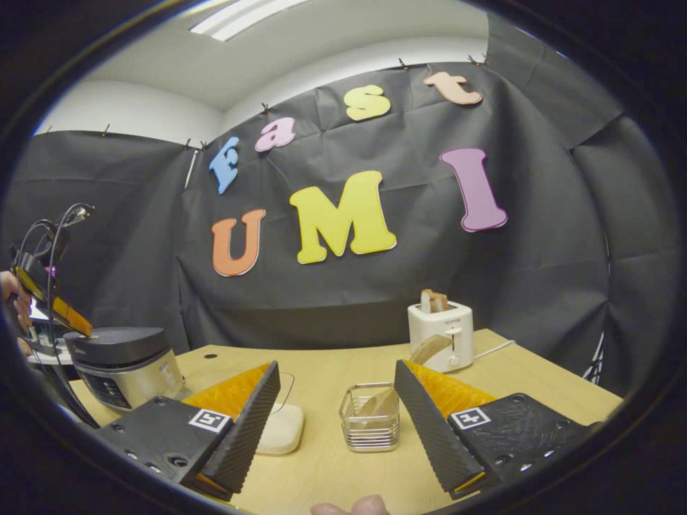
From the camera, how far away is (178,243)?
107.4 centimetres

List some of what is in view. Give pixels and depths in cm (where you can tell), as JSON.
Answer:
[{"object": "rice cooker", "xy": [124, 365]}, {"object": "white toaster", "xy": [442, 327], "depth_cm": 44.7}, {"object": "wooden table", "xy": [521, 386]}, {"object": "clear chopstick holder", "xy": [369, 425]}]

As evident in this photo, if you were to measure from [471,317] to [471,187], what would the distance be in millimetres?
448

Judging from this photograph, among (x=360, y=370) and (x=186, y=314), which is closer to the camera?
(x=360, y=370)

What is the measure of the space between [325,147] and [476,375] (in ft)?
3.293

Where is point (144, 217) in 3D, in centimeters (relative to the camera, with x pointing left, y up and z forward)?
(106.4, 28.6, 91.1)

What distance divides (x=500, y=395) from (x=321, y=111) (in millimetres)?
1296

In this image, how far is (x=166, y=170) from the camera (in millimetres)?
1040

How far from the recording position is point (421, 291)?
63.0 cm

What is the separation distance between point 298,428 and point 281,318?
1.981ft

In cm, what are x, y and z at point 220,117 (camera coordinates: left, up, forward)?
(123.4, 170.0, 178.0)

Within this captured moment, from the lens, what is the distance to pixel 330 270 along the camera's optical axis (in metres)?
0.797

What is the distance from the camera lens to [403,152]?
73.1 centimetres

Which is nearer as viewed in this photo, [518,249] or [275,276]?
[518,249]

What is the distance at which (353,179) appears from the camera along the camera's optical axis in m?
0.797

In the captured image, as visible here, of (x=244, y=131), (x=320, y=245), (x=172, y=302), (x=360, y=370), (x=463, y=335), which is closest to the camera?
(x=463, y=335)

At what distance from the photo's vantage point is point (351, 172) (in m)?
0.807

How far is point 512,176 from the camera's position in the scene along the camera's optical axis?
0.575 m
